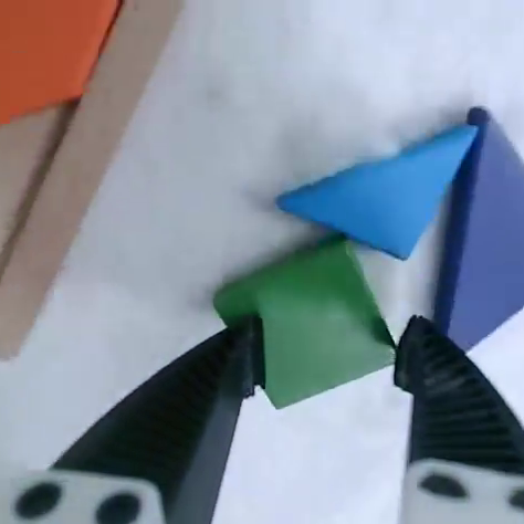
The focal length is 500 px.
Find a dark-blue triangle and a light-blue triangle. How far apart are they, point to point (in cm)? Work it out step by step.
Dark-blue triangle: pixel (507, 237), depth ~ 11.9 cm
Light-blue triangle: pixel (380, 199), depth ~ 10.8 cm
Difference in the image plane ~ 3.3 cm
Depth difference = 11.9 - 10.8 = 1.1 cm
Total distance = sqrt(difference in the image plane**2 + depth difference**2) = sqrt(3.3**2 + 1.1**2) = 3.5 cm
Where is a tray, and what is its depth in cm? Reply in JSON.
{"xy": [77, 211], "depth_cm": 10.3}
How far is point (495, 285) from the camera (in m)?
0.122
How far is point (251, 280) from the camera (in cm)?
11.6
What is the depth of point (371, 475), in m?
0.145
